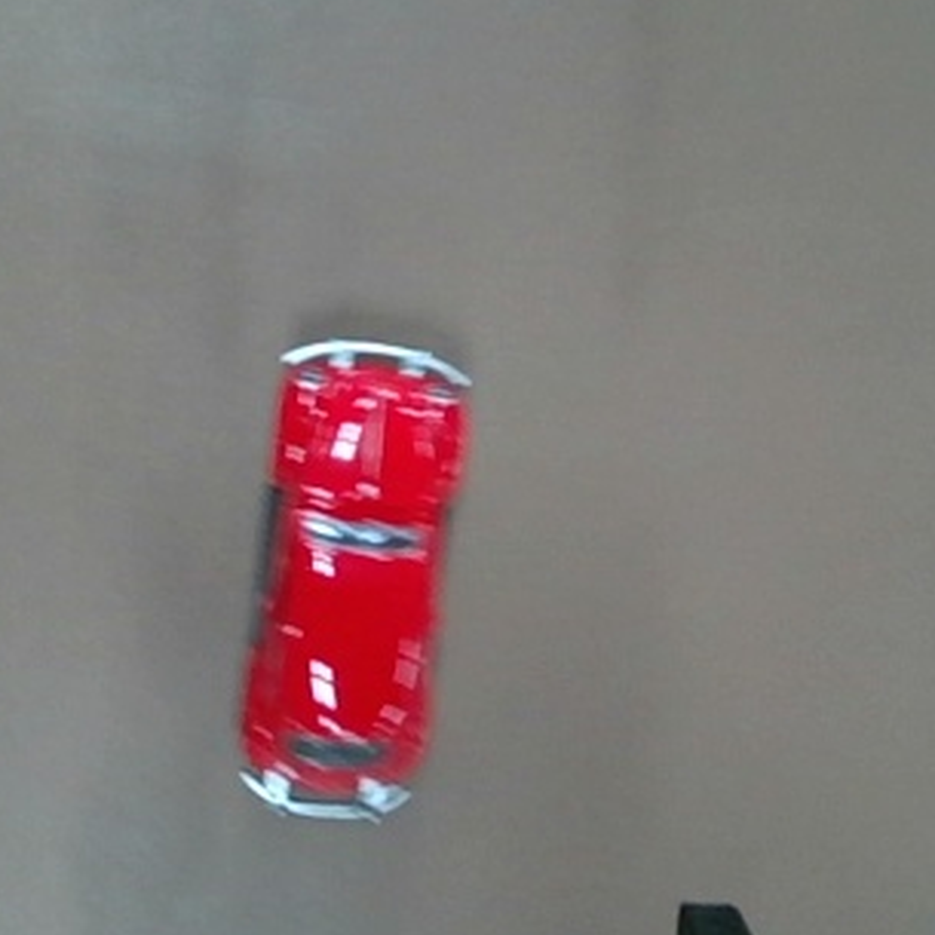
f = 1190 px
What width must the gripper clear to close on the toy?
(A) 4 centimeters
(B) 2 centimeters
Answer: A
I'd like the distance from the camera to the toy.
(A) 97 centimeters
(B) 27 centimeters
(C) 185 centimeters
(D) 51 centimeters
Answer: B
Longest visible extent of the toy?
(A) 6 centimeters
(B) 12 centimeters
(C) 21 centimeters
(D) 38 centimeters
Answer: B
